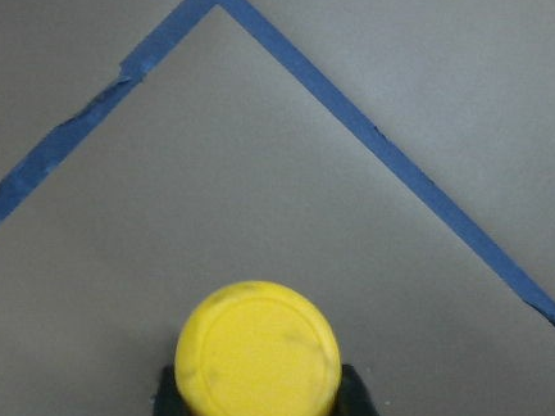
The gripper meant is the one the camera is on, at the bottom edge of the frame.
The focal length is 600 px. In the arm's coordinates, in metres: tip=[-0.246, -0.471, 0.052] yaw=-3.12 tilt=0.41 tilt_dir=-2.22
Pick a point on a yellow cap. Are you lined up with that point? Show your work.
Yellow cap: at (256, 351)
Spot straight below the gripper: (256, 402)
Error right in the picture ≈ -0.004 m
Error up in the picture ≈ 0.014 m
Picture right, in the arm's axes = (cos(yaw), sin(yaw)) = (cos(-3.12), sin(-3.12)) = (-1.000, -0.022)
Picture up, in the arm's axes = (-sin(yaw), cos(yaw)) = (0.022, -1.000)
Move = error right × picture right + error up × picture up = -0.004 × (-1.000, -0.022) + 0.014 × (0.022, -1.000) = (0.004, -0.014) m
Target = tip + move = (-0.246, -0.471) + (0.004, -0.014) = (-0.242, -0.485) m
Length of the move = √(0.004² + (-0.014)²) = 0.015 m
Lined up (within 0.02 m)? 0.015 < 0.02, so yes
